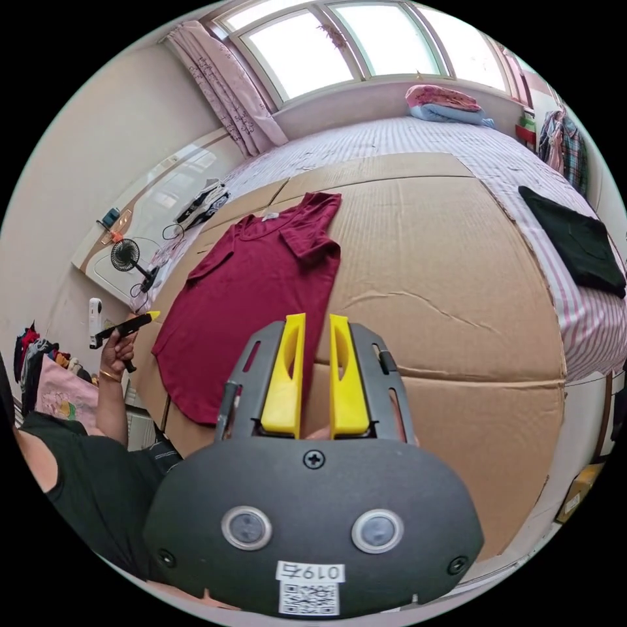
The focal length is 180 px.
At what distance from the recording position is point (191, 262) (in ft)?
2.881

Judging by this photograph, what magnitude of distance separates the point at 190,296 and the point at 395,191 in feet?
2.820

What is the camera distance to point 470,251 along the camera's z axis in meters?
0.293

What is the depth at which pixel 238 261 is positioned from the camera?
2.009 feet

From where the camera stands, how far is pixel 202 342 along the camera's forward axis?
0.482 metres

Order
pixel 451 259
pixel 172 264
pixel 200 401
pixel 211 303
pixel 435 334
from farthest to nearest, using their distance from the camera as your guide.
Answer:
pixel 172 264
pixel 211 303
pixel 200 401
pixel 451 259
pixel 435 334

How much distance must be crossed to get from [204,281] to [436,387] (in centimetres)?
78.5

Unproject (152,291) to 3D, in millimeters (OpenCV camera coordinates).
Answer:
(-1141, -183, 1013)

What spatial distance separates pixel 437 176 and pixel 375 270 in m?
0.552

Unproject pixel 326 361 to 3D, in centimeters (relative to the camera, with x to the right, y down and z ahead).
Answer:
(2.6, 7.7, 31.6)

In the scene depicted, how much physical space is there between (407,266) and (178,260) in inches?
55.06

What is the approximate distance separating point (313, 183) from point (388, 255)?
2.214 ft

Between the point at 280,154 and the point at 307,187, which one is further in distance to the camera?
the point at 280,154

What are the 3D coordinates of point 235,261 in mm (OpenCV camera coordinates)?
(-279, -203, 621)

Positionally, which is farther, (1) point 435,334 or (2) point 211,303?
(2) point 211,303

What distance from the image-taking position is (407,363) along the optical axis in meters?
0.260

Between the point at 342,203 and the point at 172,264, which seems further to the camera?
the point at 172,264

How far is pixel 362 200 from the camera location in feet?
1.744

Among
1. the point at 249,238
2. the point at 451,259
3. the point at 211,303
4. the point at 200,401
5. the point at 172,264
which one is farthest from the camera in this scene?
the point at 172,264

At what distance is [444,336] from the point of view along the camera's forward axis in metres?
0.251

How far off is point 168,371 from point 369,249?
2.367 ft

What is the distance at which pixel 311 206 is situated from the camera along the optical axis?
1.987 feet

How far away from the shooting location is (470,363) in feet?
0.699
